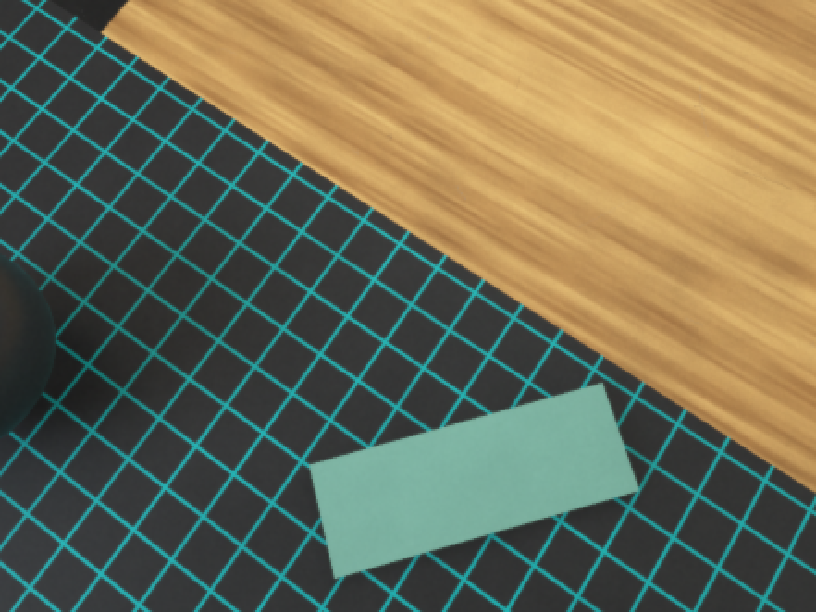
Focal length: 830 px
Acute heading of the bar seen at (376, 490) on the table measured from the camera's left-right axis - 15°
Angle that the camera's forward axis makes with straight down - 14°
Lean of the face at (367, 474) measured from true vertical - 90°
